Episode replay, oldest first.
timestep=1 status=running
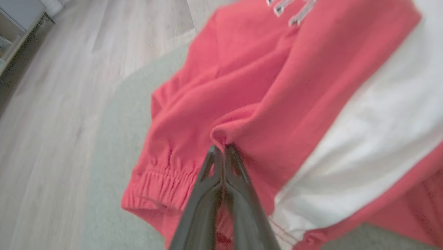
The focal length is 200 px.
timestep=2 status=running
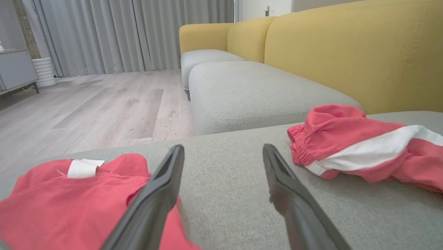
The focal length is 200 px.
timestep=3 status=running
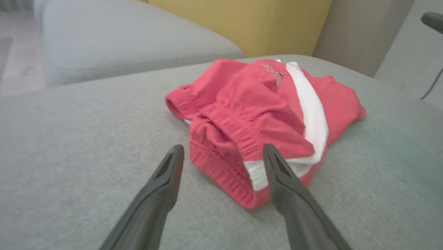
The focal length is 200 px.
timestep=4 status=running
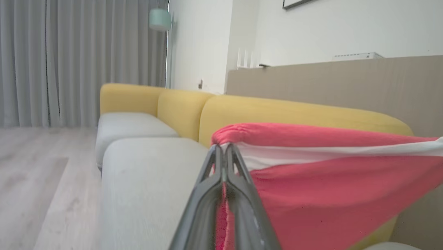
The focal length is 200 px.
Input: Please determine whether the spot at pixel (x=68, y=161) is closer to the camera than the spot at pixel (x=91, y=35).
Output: yep
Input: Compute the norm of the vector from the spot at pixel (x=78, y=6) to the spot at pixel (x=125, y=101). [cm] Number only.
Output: 151.7
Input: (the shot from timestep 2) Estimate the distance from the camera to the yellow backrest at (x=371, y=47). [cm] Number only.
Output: 70.0
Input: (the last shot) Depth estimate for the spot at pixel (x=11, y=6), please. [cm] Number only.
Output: 229.2
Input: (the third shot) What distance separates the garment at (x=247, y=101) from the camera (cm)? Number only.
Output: 16.2
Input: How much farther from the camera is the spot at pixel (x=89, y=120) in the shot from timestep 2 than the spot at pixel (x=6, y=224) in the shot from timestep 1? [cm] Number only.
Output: 71.4
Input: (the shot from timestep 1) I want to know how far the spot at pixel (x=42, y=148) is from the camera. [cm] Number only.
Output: 97.1
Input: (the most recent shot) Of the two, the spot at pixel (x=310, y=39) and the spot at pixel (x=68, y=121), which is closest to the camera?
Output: spot at pixel (x=310, y=39)
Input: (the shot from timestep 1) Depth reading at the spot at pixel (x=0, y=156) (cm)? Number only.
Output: 106.6
